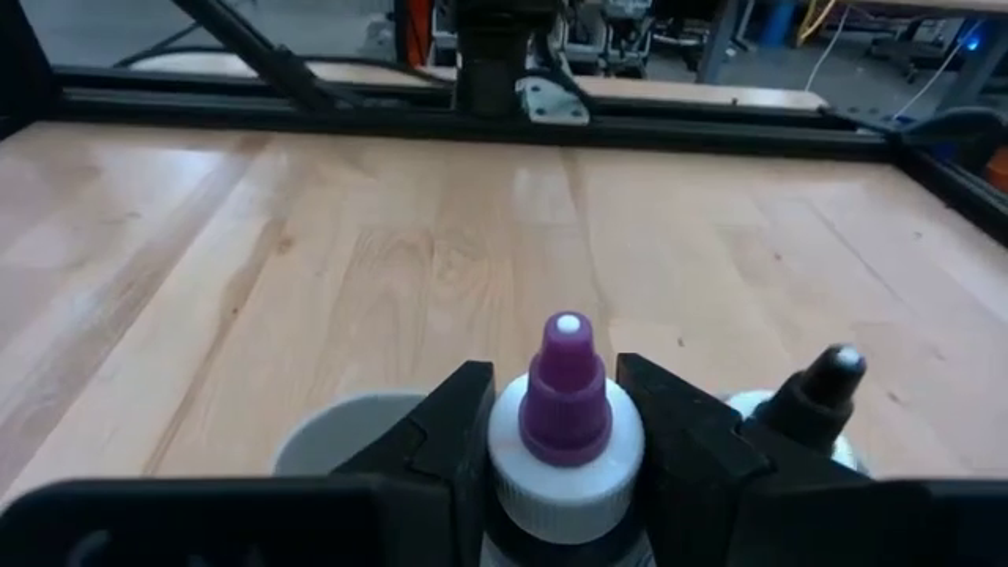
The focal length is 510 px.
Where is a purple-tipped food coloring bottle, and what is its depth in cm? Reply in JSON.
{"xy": [564, 413], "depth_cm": 7.4}
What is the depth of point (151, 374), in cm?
22.4
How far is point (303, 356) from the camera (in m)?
0.237
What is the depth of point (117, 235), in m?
0.297
